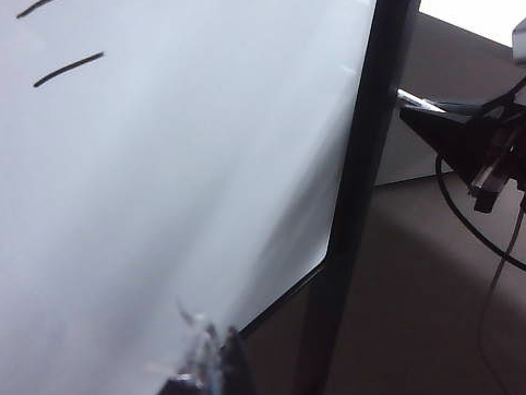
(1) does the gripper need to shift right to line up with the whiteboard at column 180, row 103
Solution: no
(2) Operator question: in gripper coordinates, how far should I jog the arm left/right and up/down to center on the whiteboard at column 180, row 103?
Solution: left by 0.035 m, down by 0.022 m
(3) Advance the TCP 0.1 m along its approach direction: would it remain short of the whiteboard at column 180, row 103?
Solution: yes
